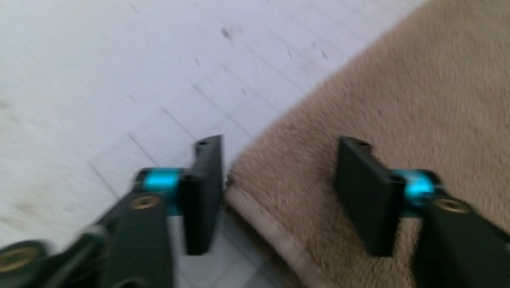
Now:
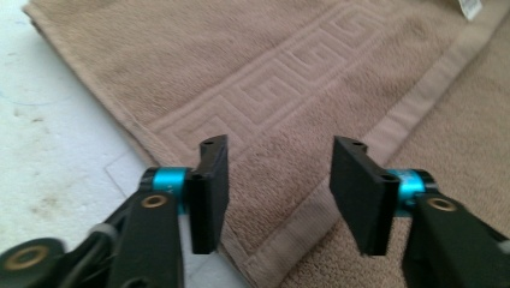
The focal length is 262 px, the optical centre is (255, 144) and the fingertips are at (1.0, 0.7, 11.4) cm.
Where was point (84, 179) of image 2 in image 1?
[66, 178]
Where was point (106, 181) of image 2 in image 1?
[93, 180]
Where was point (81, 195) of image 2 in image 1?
[63, 197]
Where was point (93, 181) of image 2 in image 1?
[77, 180]
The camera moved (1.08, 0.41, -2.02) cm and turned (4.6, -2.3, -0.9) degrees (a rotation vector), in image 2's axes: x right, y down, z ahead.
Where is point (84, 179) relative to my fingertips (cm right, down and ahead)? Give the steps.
In image 1: (66, 178)
Lens distortion: small
With the camera's turn undone = (66, 178) rotated by (-4.6, 2.3, 0.9) degrees = (79, 196)
Disparity in y = 196 − 179 = 17 px
Pixels from centre = 196 − 144 = 52 px
Depth = (focal length × move down − pixels from centre × move ahead) ÷ disparity = (262 × 0.41 − 52 × (-2.02)) ÷ 17 = (107.42 − (-105.04)) ÷ 17 = 212.46 ÷ 17 = 12.5 cm
Right of the camera = (x − centre x) × depth ÷ focal length = (84 − 255) × 12.5 ÷ 262 = -8.2 cm
Down from the camera = (y − centre y) × depth ÷ focal length = (179 − 144) × 12.5 ÷ 262 = 1.7 cm
Offset = (right, down, depth) − fingertips = (-8.2, 1.7, 12.5) − (1.0, 0.7, 11.4) = (-9.2, 1.0, 1.1) cm
Between the fingers? no
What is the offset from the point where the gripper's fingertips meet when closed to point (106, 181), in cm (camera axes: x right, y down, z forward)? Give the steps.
In image 1: (93, 180)
Lens distortion: small
With the camera's turn undone = (93, 180) rotated by (-4.6, 2.3, 0.9) degrees = (104, 198)
Disparity in y = 198 − 181 = 17 px
Pixels from centre = 198 − 144 = 54 px
Depth = (focal length × move down − pixels from centre × move ahead) ÷ disparity = (262 × 0.41 − 54 × (-2.02)) ÷ 17 = (107.42 − (-109.08)) ÷ 17 = 216.5 ÷ 17 = 12.7 cm
Right of the camera = (x − centre x) × depth ÷ focal length = (106 − 255) × 12.7 ÷ 262 = -7.2 cm
Down from the camera = (y − centre y) × depth ÷ focal length = (181 − 144) × 12.7 ÷ 262 = 1.8 cm
Offset = (right, down, depth) − fingertips = (-7.2, 1.8, 12.7) − (1.0, 0.7, 11.4) = (-8.2, 1.1, 1.3) cm
Between the fingers? no
